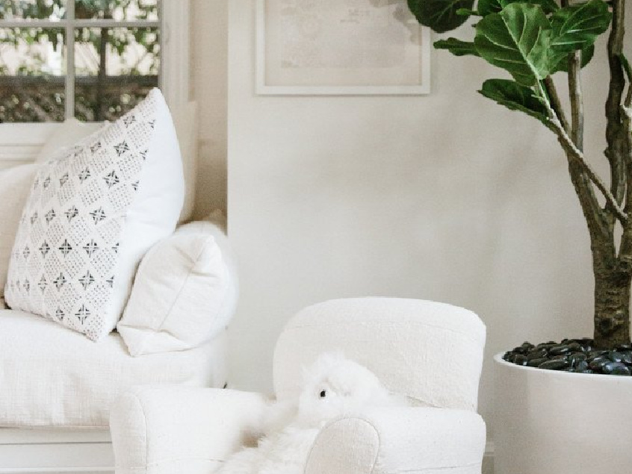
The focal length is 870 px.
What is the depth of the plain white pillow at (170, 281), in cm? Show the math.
Edge pixels: (183, 225), (183, 351)
Physical span: about 26.8 cm
Span in pixels = 351 - 225 = 126 px
Distance from the camera = focal length * physical span / span in pixels = 870 * 26.8 / 126 = 185.0 cm
